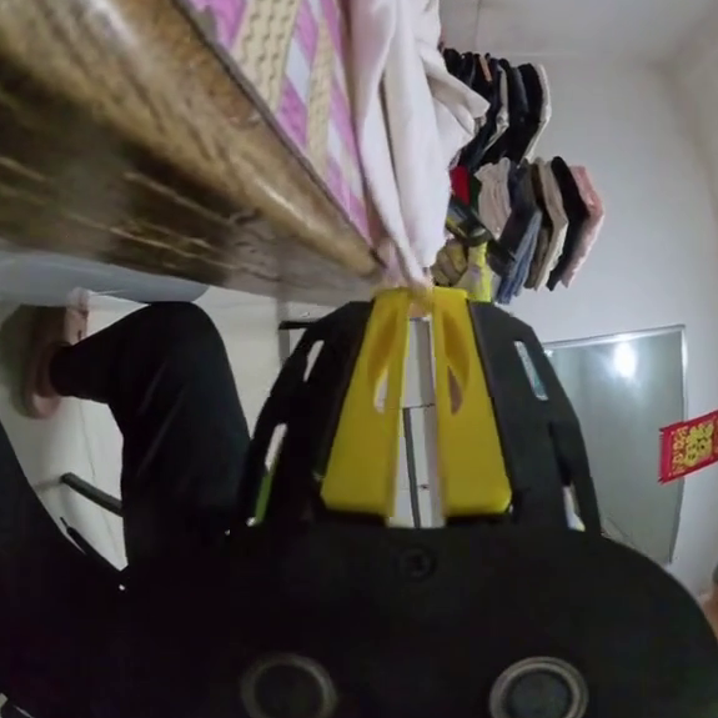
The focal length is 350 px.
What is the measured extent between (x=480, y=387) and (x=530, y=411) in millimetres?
14

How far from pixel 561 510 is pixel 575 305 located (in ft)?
7.059

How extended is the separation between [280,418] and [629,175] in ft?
8.622

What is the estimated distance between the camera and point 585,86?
1.590 meters

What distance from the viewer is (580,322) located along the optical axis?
1.801 metres

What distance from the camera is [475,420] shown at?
7.7 cm

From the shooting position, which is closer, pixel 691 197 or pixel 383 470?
pixel 383 470

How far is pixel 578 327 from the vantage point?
5.925 feet

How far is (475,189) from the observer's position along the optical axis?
79.8cm

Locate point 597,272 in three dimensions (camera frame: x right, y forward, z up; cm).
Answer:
(143.4, 174.2, 48.3)

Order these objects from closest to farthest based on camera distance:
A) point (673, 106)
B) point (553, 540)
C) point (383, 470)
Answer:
point (553, 540) < point (383, 470) < point (673, 106)

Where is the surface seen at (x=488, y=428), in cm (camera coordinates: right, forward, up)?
(2.8, 7.5, -1.6)

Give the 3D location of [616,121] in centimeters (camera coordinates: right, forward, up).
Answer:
(172.7, 157.8, 159.4)

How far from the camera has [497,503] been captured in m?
0.064

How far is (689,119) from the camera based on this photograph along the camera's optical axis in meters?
1.408

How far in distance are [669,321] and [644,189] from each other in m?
0.930

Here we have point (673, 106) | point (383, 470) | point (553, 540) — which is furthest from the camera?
point (673, 106)

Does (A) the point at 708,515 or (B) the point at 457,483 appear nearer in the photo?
(B) the point at 457,483

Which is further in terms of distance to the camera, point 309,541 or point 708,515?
point 708,515

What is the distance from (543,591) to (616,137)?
2.727 meters

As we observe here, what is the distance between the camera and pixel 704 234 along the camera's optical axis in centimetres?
154.4

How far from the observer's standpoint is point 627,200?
1642mm
